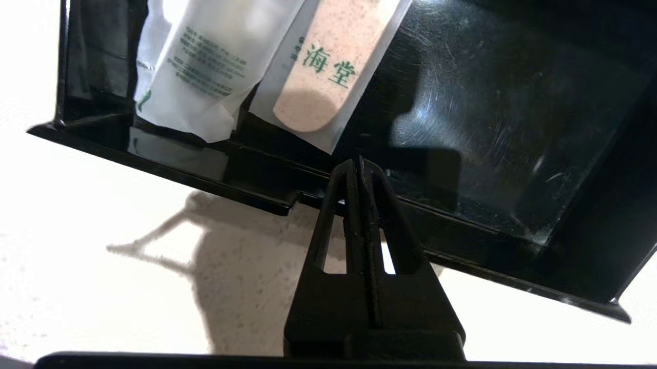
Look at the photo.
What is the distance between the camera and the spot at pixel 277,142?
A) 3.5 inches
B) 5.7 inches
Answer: B)
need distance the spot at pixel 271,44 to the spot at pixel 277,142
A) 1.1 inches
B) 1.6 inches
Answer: B)
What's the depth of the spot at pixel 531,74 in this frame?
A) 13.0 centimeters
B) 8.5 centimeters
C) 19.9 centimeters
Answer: A)
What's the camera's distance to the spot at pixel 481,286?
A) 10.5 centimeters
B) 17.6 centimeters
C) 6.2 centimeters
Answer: B)
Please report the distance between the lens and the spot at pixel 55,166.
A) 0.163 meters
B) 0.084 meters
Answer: A)
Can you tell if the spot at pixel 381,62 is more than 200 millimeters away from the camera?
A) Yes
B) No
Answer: B)
